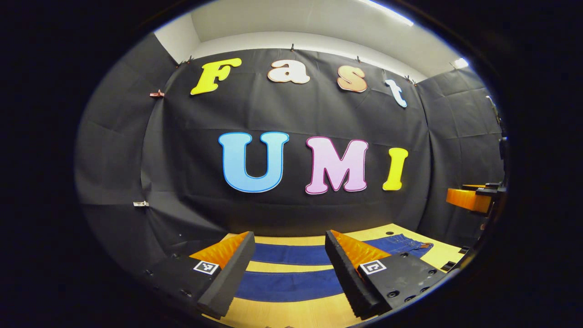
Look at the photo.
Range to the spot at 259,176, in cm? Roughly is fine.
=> 69 centimeters.
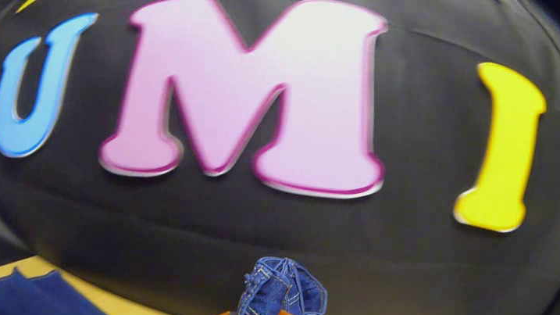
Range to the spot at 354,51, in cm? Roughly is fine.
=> 30 centimeters.
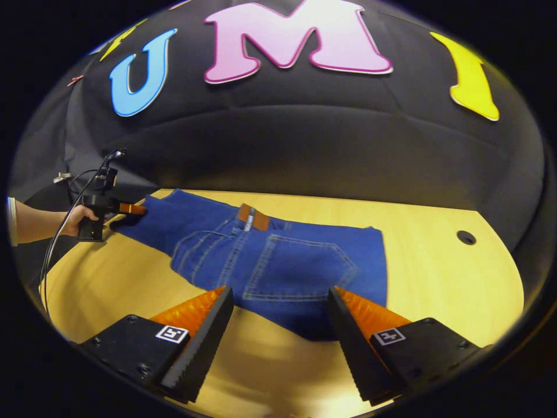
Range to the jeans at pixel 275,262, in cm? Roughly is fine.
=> 26 centimeters.
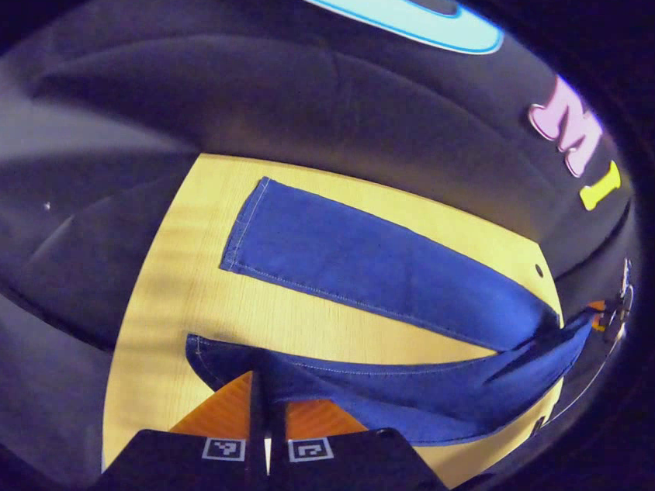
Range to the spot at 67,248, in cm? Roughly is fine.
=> 24 centimeters.
